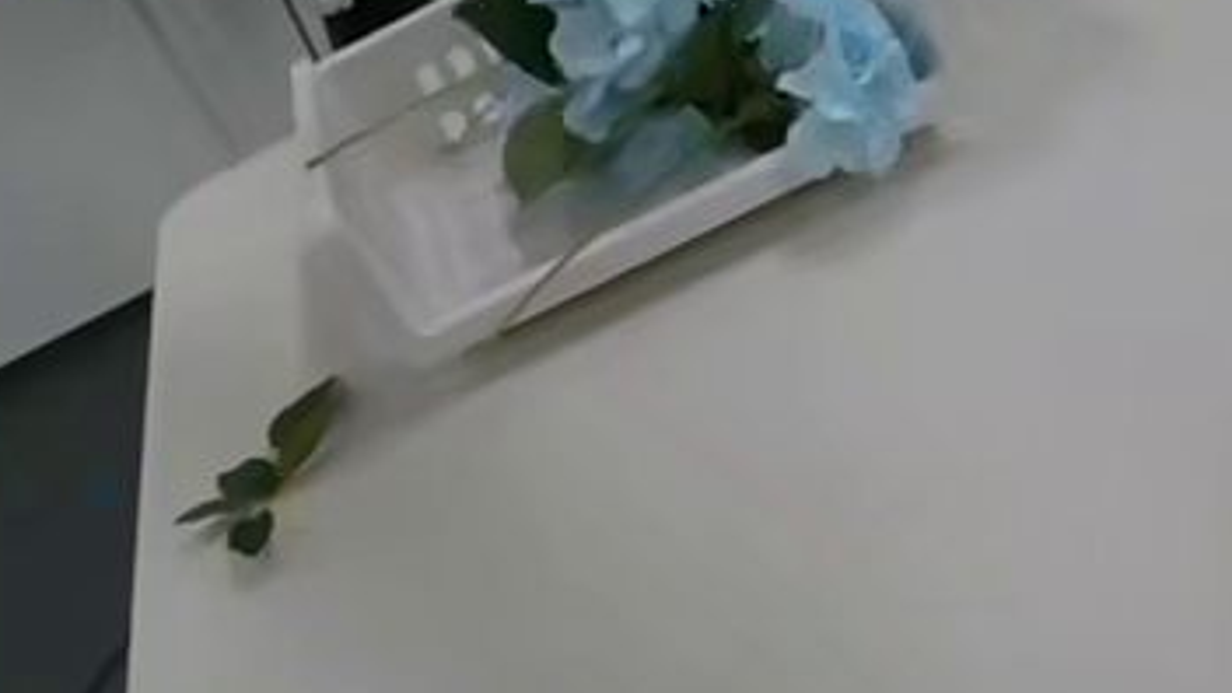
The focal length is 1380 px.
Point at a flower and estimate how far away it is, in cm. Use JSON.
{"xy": [859, 96], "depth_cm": 72.3}
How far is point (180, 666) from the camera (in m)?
0.724
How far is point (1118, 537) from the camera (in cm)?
53.3
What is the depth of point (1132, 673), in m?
0.488
